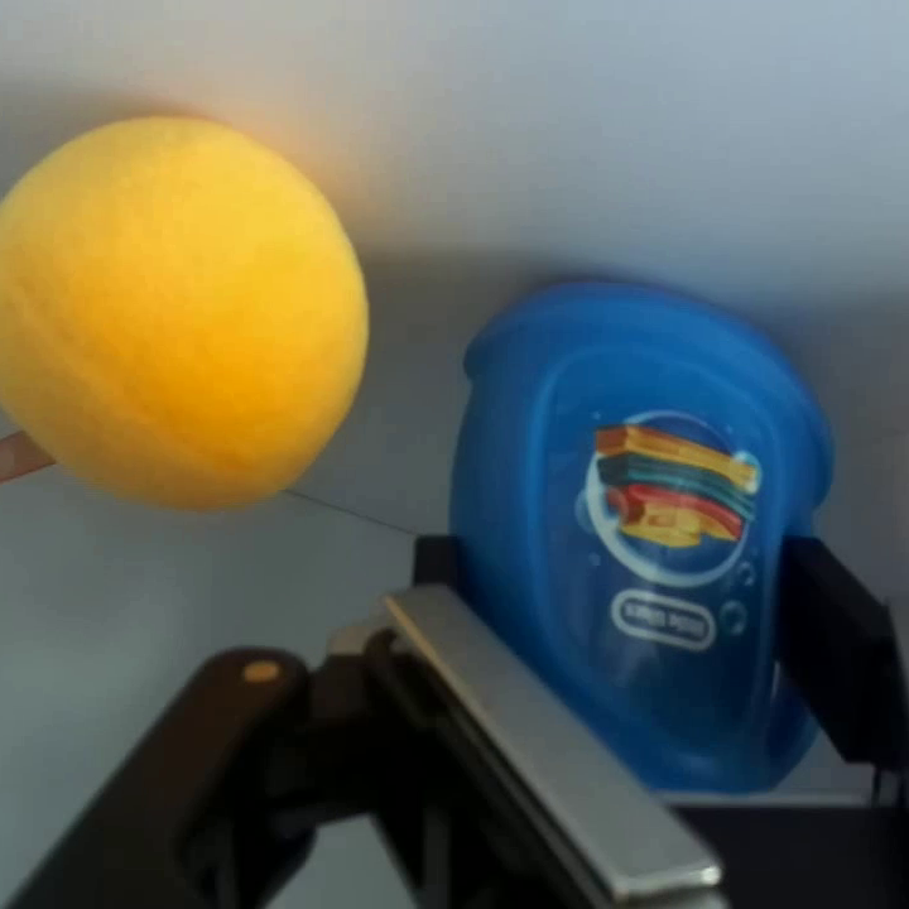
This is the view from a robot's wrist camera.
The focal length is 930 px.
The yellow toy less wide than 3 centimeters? No
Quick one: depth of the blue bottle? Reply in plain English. The blue bottle has a depth from the camera of 15.3 centimeters.
